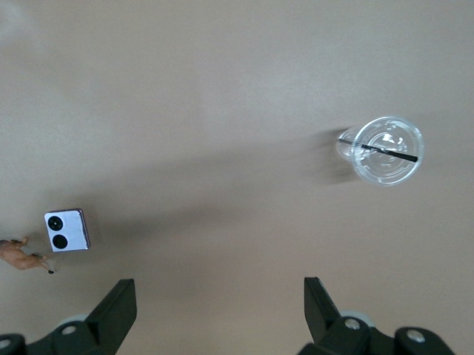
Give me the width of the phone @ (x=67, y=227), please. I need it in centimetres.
About 8.0 cm, judging by the image.
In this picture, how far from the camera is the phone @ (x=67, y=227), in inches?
About 22.6 in from the camera.
